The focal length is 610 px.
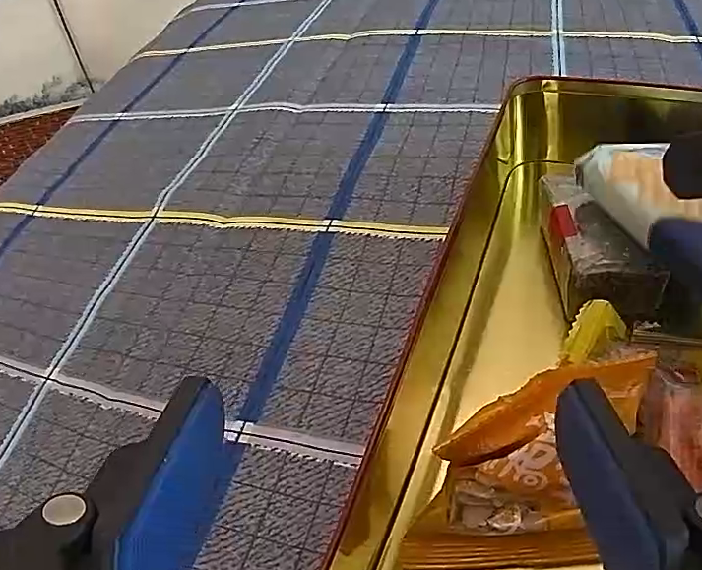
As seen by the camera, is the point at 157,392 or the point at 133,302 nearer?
the point at 157,392

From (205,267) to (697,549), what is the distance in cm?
24.5

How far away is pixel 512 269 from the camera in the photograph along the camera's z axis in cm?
24.1

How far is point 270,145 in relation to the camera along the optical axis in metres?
0.345

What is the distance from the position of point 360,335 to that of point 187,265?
3.92 inches

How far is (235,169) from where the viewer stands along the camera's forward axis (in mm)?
331

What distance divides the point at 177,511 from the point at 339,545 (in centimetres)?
5.1

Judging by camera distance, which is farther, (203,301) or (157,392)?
(203,301)

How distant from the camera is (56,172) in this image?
0.380 meters

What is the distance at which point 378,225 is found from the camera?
0.276 metres

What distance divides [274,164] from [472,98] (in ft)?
0.402

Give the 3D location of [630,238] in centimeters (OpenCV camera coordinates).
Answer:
(9.9, -1.5, 19.9)

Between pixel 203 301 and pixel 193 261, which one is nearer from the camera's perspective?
pixel 203 301

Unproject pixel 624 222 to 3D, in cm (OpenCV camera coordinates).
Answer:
(9.4, -2.0, 19.4)

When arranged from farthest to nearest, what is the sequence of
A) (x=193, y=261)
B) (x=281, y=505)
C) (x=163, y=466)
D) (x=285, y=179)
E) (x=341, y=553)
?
(x=285, y=179) → (x=193, y=261) → (x=281, y=505) → (x=341, y=553) → (x=163, y=466)

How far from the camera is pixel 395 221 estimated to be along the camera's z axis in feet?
0.903

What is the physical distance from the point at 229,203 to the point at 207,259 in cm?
4.3

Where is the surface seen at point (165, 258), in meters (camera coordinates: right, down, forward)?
(-0.092, -0.012, 0.290)

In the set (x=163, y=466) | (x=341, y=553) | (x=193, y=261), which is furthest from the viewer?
(x=193, y=261)

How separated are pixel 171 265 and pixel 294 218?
0.064 m

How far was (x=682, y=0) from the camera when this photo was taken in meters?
0.402

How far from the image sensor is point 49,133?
1304 mm

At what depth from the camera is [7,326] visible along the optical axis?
0.277 meters
